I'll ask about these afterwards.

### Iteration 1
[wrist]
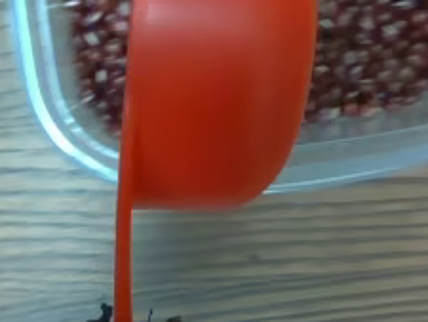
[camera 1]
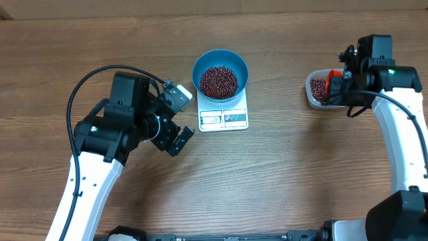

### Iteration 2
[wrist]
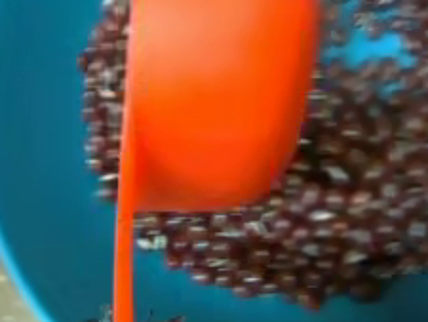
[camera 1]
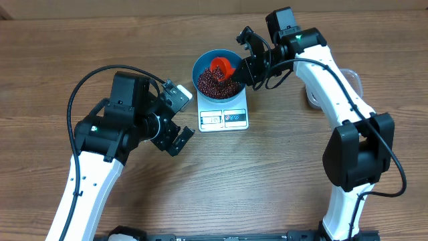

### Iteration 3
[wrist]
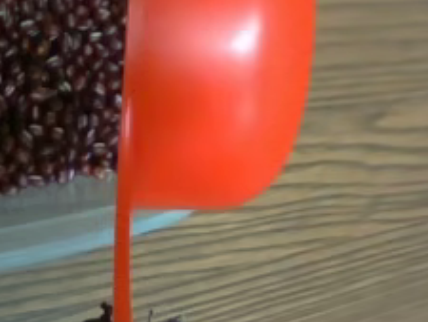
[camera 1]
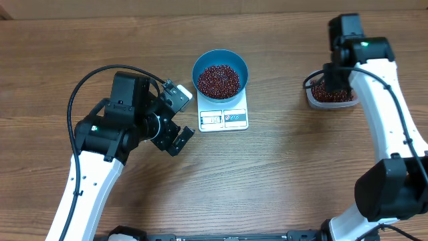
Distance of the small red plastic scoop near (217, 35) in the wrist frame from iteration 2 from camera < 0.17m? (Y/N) Y
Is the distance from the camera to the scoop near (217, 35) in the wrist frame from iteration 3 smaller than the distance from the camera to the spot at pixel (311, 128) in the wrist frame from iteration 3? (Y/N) Y
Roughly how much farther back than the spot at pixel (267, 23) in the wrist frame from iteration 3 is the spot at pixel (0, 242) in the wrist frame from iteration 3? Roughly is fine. 0.10m
